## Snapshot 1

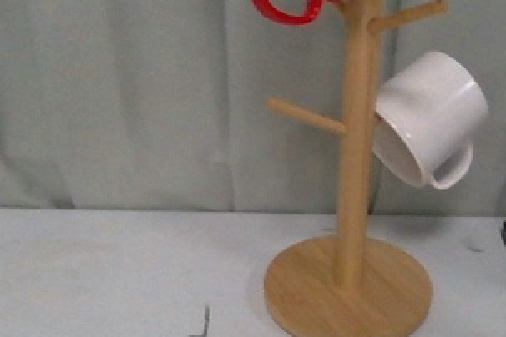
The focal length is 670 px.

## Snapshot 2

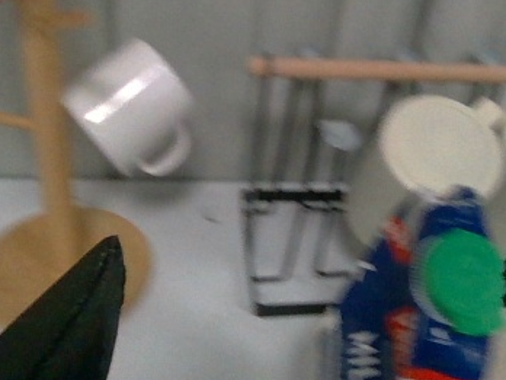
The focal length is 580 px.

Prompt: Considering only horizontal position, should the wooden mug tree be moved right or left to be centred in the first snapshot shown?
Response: Left

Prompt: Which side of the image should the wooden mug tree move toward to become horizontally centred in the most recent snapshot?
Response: Right

